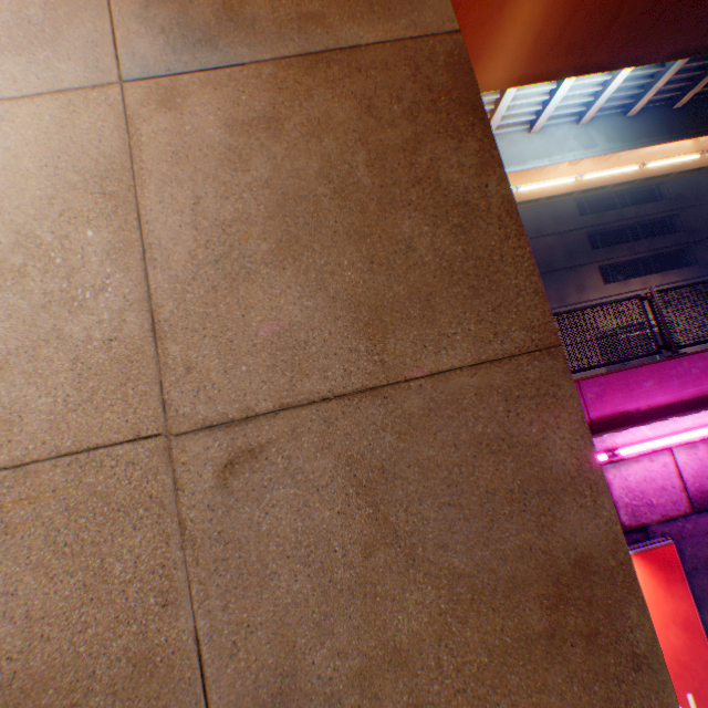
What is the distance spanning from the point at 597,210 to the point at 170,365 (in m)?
38.2

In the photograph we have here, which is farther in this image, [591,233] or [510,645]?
[591,233]

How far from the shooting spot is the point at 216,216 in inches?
55.7

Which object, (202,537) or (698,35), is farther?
(698,35)

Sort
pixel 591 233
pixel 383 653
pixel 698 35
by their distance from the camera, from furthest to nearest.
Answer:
pixel 591 233, pixel 698 35, pixel 383 653

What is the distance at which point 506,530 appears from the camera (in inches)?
49.5

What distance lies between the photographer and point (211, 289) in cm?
136

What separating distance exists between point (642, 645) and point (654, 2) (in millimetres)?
10904

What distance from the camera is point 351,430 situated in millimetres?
1295

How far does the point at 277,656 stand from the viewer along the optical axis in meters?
1.17

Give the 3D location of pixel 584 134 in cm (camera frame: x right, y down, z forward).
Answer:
(780, -743, 1198)

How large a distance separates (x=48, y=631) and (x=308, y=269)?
4.92ft

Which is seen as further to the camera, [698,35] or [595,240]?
[595,240]

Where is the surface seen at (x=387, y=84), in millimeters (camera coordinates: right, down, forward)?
(148, -1178, 1548)

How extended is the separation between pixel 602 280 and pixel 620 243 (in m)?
3.79

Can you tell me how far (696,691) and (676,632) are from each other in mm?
763

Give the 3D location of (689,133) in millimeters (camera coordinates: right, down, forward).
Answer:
(11515, -7569, 12141)

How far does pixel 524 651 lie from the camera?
1.20 metres

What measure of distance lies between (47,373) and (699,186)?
44517 mm

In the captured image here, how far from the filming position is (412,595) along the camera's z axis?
3.97 feet

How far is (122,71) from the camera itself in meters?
1.51

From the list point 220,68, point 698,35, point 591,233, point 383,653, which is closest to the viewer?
point 383,653

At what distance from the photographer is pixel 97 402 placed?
1278 mm
